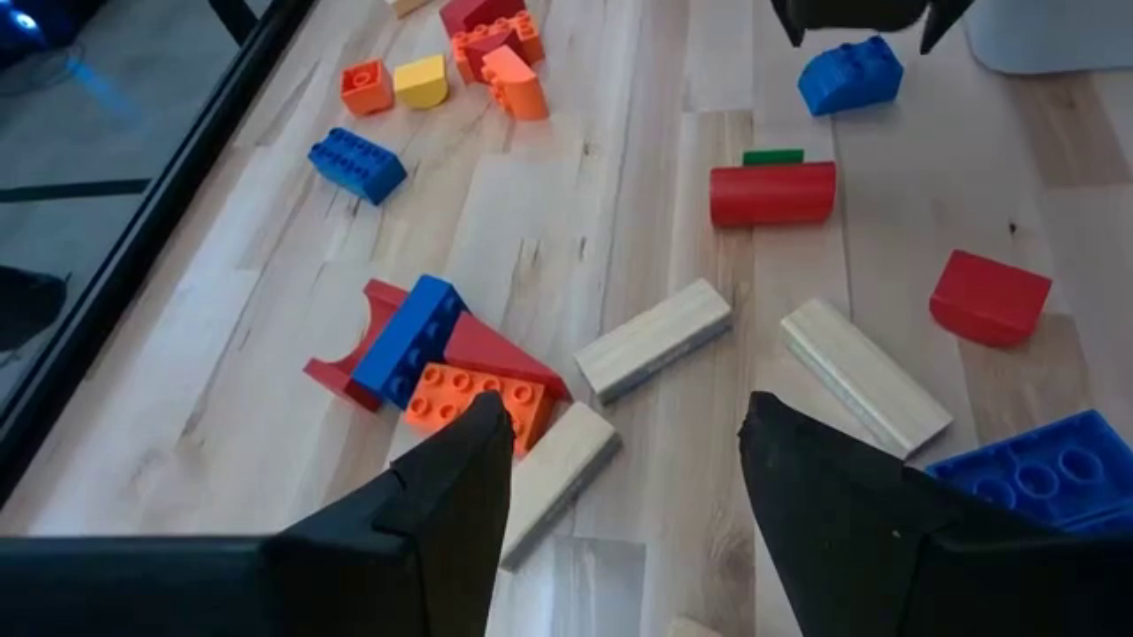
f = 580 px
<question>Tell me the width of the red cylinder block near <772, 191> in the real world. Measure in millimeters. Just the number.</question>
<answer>30</answer>
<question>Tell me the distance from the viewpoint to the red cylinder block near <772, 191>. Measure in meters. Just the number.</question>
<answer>0.290</answer>
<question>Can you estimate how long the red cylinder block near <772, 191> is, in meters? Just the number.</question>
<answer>0.060</answer>
